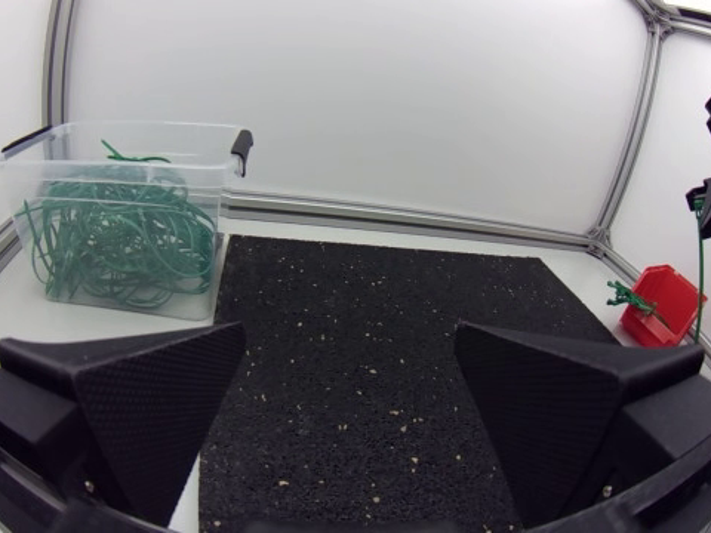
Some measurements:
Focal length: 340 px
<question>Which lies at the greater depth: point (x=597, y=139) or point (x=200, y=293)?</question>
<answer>Point (x=597, y=139).</answer>
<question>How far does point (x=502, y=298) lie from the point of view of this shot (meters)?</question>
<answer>~0.482 meters.</answer>
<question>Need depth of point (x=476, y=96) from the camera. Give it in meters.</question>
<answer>~0.559 meters.</answer>
